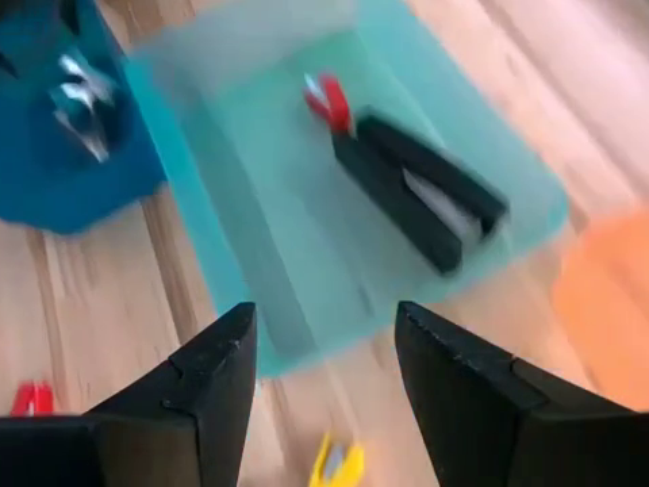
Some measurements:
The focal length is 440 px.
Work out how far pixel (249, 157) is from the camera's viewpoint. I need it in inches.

Roughly 13.5 in.

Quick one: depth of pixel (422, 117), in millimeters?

I'd say 332 mm.

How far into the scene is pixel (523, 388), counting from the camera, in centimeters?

Somewhere near 6.7 cm.

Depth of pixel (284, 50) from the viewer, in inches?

14.5 in or so.

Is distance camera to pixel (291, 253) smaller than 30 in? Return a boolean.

true

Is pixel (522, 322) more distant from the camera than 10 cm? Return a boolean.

true

